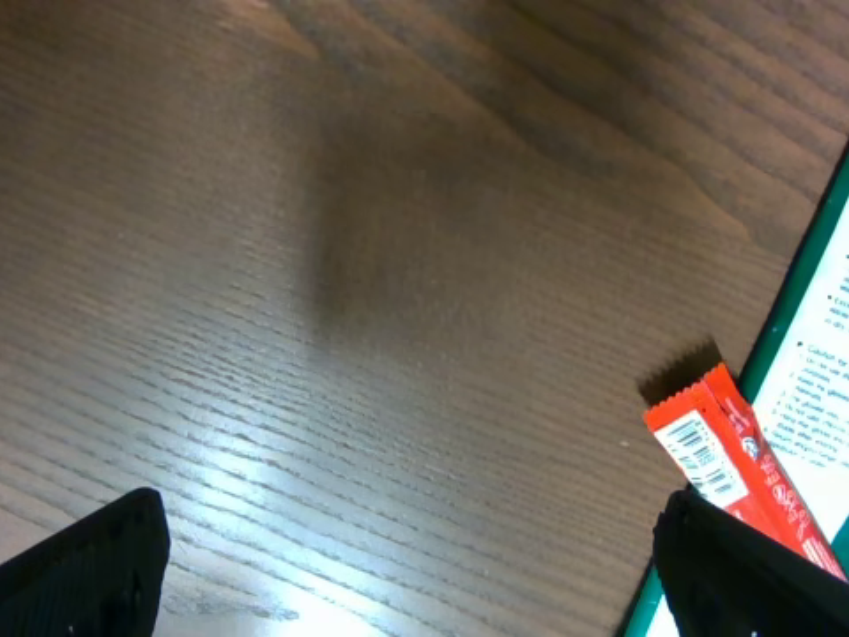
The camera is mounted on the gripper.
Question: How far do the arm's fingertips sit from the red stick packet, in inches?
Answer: Approximately 5.4 in.

